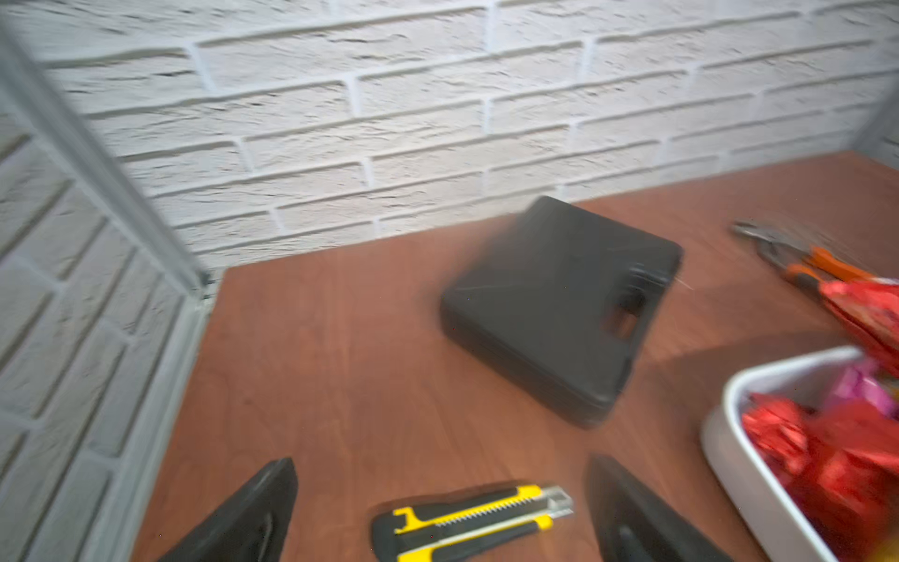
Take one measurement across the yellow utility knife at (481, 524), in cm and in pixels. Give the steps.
Real span: about 16.4 cm
Edge pixels: (372, 545), (573, 508)
Apparent span = sqrt((573 - 372)^2 + (545 - 508)^2) = 204 px
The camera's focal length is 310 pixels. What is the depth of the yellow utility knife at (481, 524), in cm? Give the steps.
Depth = focal length * real span / apparent span = 310 * 16.4 / 204 = 24.9 cm
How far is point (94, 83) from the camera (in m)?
0.348
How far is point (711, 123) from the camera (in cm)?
53.0
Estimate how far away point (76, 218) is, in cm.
33.3
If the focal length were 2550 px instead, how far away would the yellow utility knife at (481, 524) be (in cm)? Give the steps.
Depth = focal length * real span / apparent span = 2550 * 16.4 / 204 = 205.0 cm
